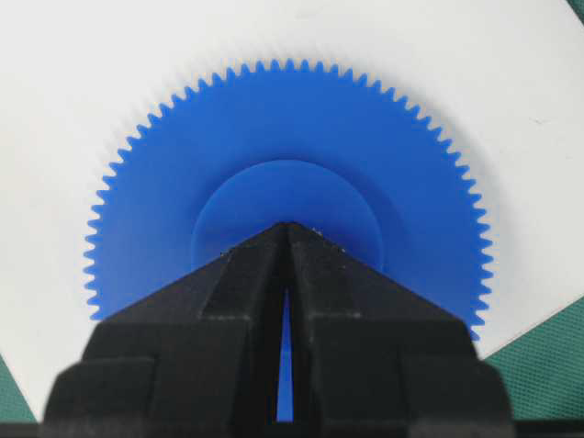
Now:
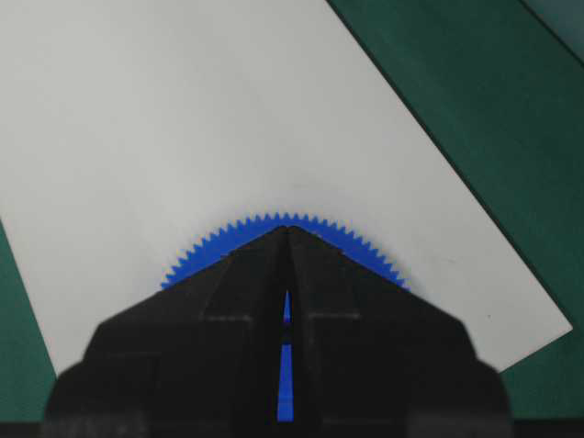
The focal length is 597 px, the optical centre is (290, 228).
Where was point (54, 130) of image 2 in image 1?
out of view
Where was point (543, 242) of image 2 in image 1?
out of view
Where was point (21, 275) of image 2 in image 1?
out of view
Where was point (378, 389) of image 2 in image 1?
on the gripper
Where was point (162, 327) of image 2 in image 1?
on the gripper
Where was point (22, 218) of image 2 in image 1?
out of view
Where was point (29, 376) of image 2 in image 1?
out of view
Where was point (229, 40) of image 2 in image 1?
out of view
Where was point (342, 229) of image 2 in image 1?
[308, 67]
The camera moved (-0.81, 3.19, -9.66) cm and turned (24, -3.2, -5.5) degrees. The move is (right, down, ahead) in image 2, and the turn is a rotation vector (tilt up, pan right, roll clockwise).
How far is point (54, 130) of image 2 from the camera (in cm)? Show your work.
In image 1: out of view, so can't triangulate
Estimated depth ≈ 35.0 cm
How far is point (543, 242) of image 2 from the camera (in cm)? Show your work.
In image 1: out of view, so can't triangulate
Estimated depth ≈ 29.6 cm
